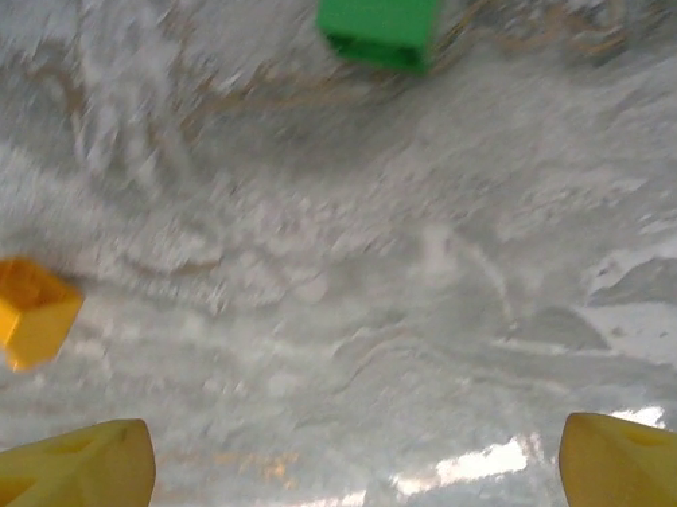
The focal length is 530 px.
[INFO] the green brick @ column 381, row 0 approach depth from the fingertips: 0.089 meters
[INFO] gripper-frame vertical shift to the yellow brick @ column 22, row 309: Down by 0.023 meters
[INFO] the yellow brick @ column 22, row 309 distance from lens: 0.175 meters
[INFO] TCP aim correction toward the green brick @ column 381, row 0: Right by 0.007 meters; up by 0.071 meters
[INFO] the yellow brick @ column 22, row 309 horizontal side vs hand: Left
